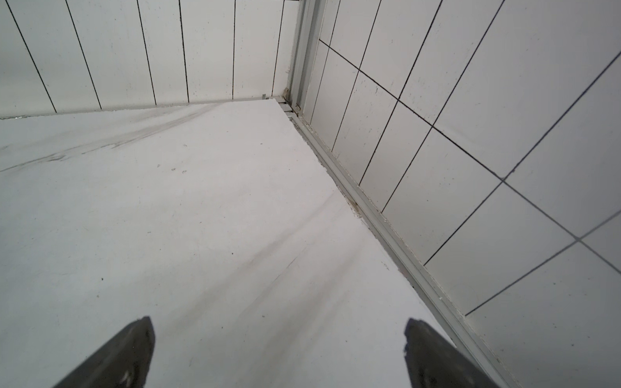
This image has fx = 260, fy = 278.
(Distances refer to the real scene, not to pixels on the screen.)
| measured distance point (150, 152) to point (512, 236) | 38cm |
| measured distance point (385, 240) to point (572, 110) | 19cm |
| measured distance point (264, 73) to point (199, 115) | 15cm |
